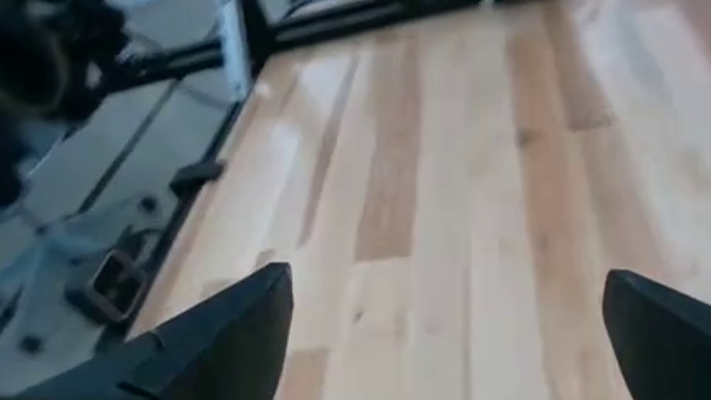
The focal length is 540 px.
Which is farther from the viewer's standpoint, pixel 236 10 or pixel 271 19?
pixel 271 19

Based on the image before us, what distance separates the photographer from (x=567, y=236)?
366 millimetres

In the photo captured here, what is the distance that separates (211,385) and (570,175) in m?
0.39

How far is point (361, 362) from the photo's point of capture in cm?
35.0

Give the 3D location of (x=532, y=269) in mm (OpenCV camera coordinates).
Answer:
(120, 47, 356)

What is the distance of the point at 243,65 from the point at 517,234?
0.46 metres

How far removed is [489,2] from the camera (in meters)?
0.66

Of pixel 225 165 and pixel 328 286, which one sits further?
pixel 225 165

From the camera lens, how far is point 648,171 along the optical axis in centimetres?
38.4

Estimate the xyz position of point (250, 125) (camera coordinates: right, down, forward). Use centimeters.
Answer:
(-12.1, -8.7, 63.4)

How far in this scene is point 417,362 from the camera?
0.34 metres

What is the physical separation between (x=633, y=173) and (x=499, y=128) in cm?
12.8

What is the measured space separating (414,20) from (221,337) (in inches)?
26.70

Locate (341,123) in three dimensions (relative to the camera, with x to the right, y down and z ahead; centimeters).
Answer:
(-1.4, -8.1, 57.3)

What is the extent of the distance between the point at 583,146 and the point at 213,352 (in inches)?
16.25

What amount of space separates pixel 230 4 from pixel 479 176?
438 mm

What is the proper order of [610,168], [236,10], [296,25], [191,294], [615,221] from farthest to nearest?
[296,25]
[236,10]
[191,294]
[610,168]
[615,221]

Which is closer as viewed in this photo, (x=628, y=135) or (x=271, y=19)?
(x=628, y=135)

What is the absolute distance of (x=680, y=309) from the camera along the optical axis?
8.0 cm

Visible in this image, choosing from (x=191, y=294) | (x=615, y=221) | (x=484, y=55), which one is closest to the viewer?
(x=615, y=221)

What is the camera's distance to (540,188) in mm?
408

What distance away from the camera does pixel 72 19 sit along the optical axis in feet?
2.51

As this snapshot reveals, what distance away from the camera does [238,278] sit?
44.9 centimetres
